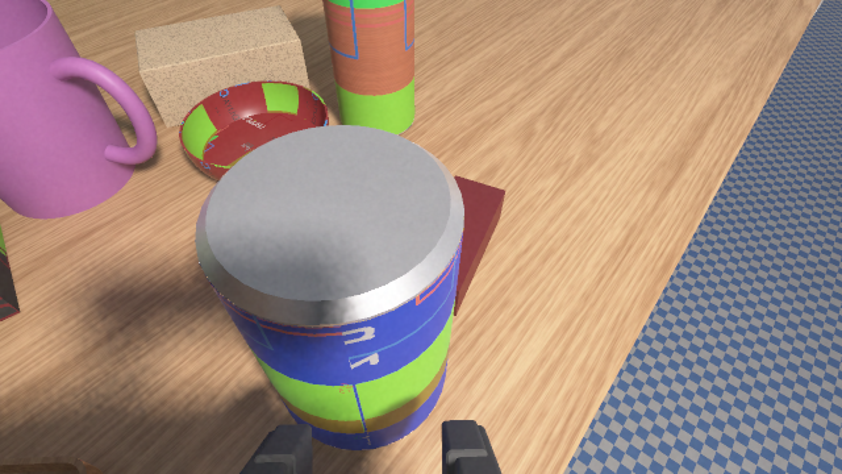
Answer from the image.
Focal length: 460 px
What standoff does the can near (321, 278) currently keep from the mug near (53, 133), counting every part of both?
13cm
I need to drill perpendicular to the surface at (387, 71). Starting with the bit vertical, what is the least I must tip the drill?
90°
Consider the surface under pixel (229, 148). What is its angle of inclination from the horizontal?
0°
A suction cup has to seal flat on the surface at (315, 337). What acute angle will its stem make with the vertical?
90°
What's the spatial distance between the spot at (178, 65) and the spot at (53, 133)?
9cm
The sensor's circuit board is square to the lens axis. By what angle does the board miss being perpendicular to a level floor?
50°
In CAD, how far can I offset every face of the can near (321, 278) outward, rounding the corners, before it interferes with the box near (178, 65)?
19cm
